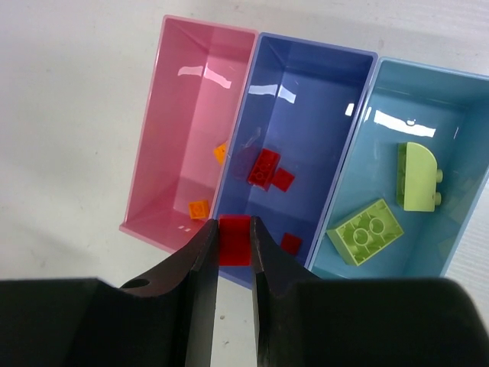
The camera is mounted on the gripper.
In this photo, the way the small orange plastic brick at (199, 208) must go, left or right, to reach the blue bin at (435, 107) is right.
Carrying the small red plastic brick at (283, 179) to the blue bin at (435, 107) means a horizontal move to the right in the frame.
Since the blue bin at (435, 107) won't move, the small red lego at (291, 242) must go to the right in the image to meet it.
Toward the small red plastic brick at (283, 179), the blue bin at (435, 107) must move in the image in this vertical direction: down.
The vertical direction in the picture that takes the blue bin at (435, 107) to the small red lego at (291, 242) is down.
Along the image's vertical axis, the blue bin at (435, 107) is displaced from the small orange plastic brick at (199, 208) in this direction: up.
